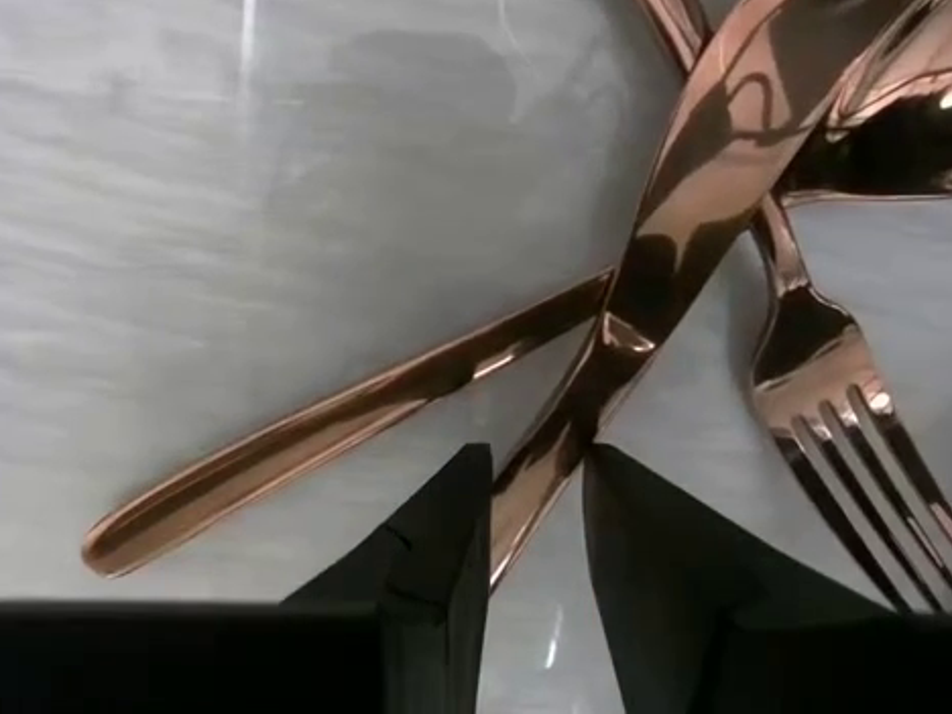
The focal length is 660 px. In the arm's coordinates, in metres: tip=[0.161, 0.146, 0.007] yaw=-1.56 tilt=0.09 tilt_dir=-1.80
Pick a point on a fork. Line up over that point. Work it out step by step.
Fork: pixel (830, 418)
Spot straight below the gripper: (528, 429)
Offset right in the picture ≈ 0.058 m
Offset up in the picture ≈ -0.001 m
Picture right, in the arm's axes = (cos(yaw), sin(yaw)) = (cos(-1.56), sin(-1.56)) = (0.011, -1.000)
Picture up, in the arm's axes = (-sin(yaw), cos(yaw)) = (1.000, 0.011)
Move = offset right * picture right + offset up * picture up = 0.058 * (0.011, -1.000) + (-0.001) * (1.000, 0.011) = (0.000, -0.058) m
Goal = tip + move = (0.161, 0.146) + (0.000, -0.058) = (0.161, 0.088) m
Distance to move = sqrt(0.000^2 + (-0.058)^2) = 0.058 m
Lined up before moving (within 0.02 m)? 0.058 >= 0.02, so no
